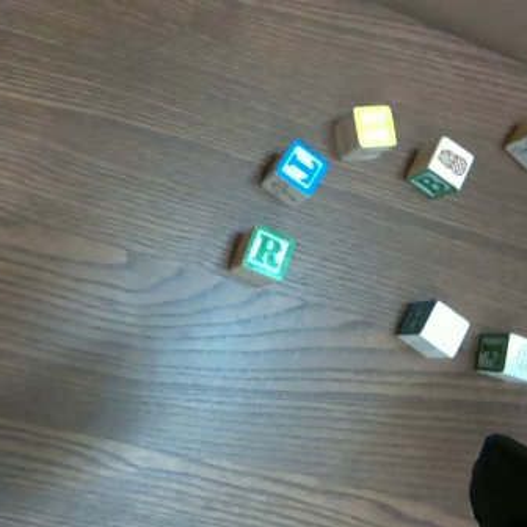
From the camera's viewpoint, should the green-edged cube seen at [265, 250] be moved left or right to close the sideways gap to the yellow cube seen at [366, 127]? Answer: right
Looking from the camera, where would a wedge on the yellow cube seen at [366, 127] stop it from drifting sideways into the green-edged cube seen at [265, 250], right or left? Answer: left
